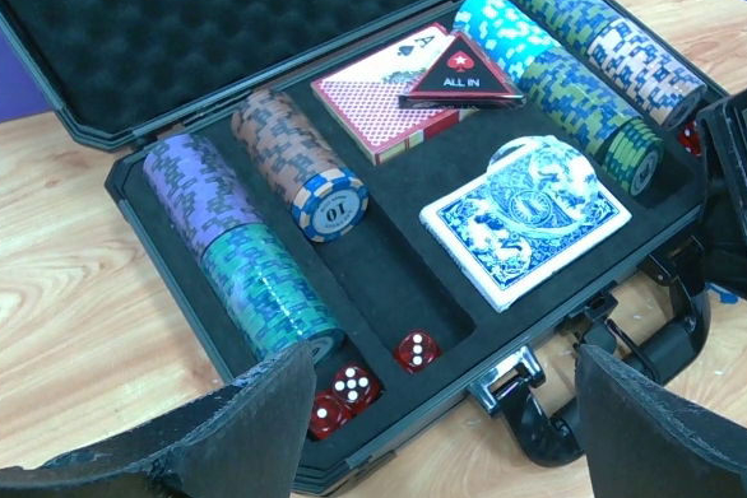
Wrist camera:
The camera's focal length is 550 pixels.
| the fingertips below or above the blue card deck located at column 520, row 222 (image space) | below |
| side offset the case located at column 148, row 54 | 16.8 cm left |
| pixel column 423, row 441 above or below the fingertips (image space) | below |
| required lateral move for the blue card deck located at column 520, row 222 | right |
